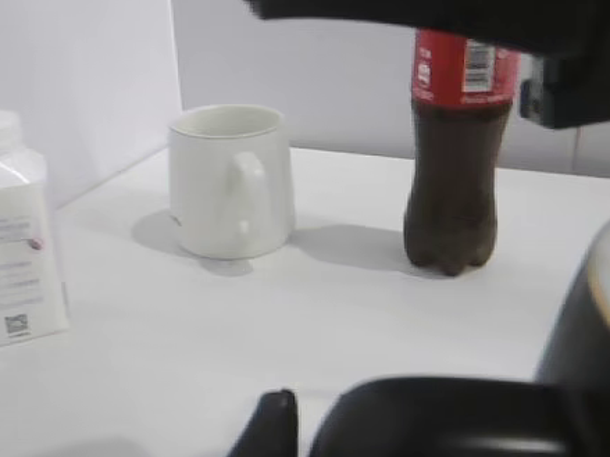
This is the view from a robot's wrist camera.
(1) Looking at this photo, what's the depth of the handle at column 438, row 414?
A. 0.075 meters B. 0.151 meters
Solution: A.
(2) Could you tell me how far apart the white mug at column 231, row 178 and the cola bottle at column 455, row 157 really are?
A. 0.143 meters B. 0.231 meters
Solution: A.
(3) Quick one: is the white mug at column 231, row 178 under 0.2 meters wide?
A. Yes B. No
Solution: A.
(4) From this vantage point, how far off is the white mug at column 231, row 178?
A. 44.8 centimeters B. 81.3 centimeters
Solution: A.
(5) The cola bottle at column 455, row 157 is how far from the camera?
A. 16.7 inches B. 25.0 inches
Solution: A.
